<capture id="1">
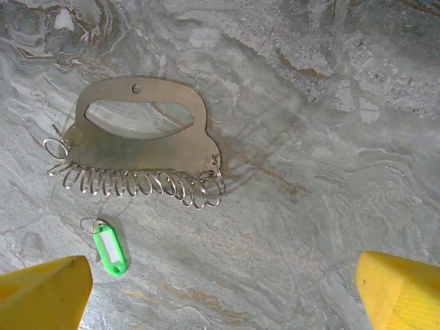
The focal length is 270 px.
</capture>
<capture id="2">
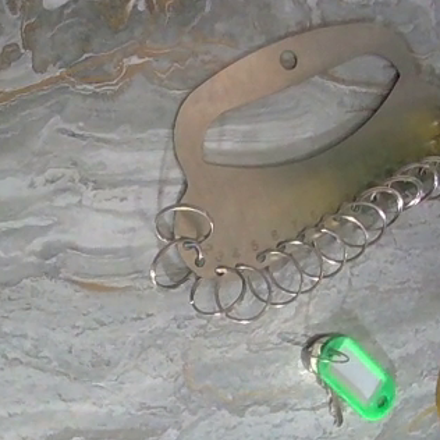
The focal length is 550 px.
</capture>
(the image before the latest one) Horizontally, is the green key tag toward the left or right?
Left

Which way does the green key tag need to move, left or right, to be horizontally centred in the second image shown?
Left

